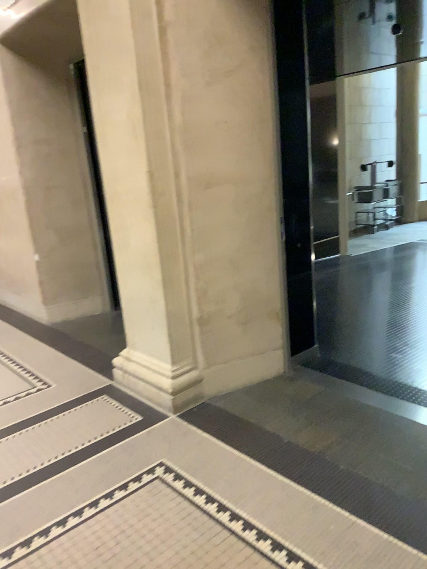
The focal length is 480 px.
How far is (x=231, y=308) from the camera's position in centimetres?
310

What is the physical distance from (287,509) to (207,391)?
1142 mm

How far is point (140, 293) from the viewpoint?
3.11 meters

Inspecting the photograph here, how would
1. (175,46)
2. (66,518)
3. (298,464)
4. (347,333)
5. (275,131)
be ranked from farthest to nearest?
(347,333), (275,131), (175,46), (298,464), (66,518)

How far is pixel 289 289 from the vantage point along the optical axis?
328 centimetres

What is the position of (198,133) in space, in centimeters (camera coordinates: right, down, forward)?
(-9, -85, 279)

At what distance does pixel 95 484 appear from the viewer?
92.1 inches

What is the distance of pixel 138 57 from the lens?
2605mm

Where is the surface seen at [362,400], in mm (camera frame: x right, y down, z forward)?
(917, 746, 2908)

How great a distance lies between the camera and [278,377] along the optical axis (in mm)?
3297

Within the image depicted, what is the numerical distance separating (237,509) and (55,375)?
2.06 meters

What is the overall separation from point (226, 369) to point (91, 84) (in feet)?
6.65

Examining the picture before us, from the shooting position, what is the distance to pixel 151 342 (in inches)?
126

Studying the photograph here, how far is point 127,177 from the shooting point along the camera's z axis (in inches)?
116

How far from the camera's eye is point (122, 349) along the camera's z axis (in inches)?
156

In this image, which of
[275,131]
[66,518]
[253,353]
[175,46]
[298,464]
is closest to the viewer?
[66,518]

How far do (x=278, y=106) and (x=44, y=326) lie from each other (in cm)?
322

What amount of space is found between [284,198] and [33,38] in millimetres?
2750

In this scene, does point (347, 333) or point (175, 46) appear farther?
point (347, 333)

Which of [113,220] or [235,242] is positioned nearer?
[235,242]

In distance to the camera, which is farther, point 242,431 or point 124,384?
point 124,384

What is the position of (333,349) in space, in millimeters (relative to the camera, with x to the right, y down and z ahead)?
(937, 547, 3678)

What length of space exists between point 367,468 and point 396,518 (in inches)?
12.7
